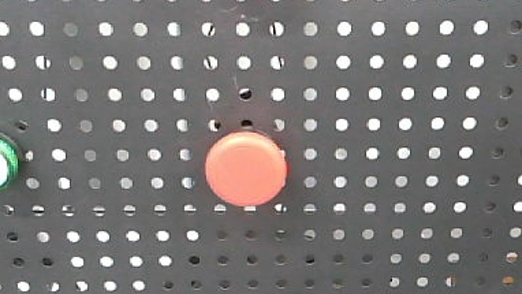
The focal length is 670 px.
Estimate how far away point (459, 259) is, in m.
0.37
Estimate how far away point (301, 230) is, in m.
0.36
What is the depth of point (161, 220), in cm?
35.7
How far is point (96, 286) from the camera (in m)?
0.37
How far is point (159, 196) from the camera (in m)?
0.35
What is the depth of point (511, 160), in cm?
34.4
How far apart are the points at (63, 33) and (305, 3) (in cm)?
11.4
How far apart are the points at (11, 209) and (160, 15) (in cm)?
13.3
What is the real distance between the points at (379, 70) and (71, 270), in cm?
19.7
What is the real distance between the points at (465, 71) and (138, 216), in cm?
18.2
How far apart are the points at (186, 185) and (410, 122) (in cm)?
11.8
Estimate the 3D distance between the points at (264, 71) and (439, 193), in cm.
11.0
